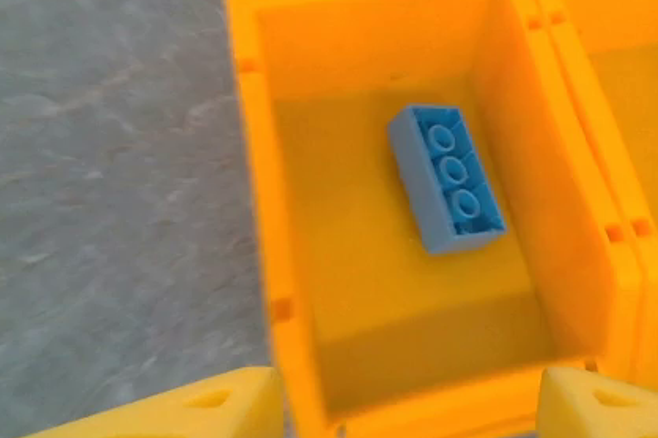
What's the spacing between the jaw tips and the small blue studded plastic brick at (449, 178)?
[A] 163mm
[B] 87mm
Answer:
A
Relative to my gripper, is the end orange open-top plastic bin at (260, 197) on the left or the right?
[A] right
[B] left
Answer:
B
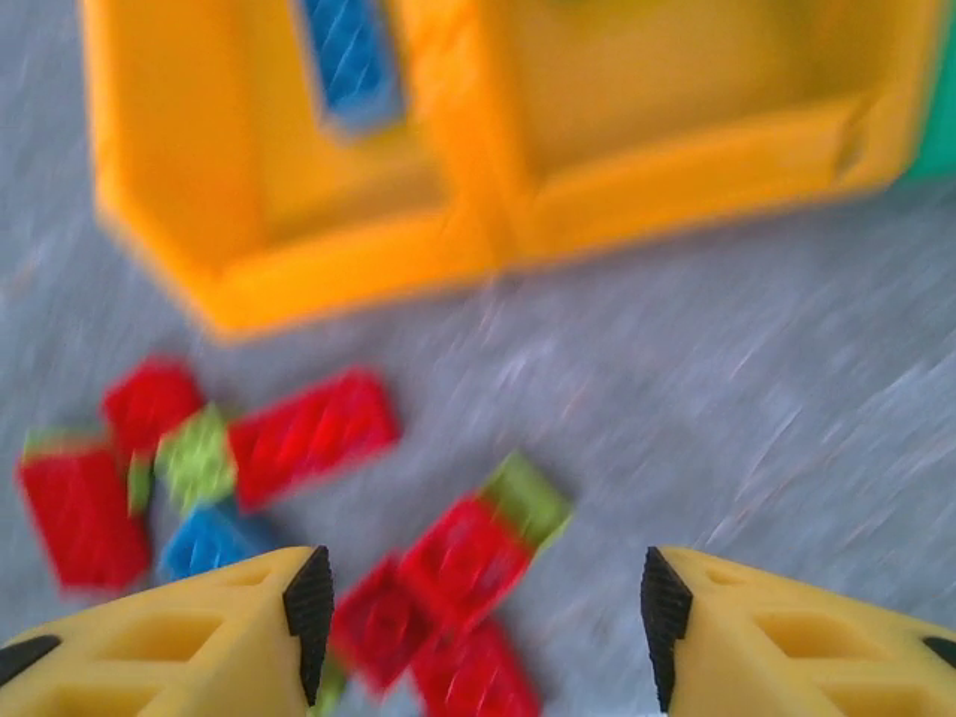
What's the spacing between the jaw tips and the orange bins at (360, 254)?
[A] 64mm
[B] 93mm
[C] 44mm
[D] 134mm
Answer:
D
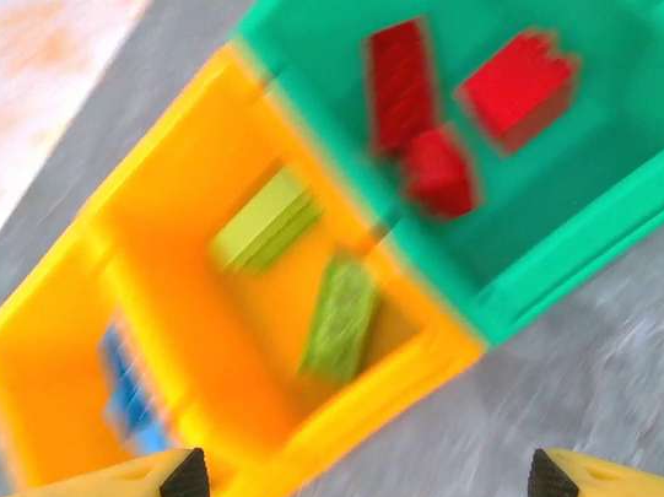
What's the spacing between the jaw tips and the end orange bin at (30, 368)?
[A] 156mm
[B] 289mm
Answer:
B
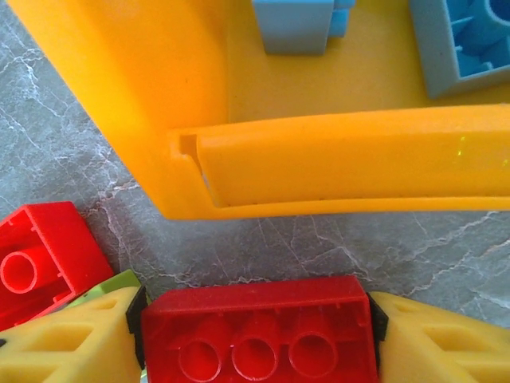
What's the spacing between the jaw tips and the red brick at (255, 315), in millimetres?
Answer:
11mm
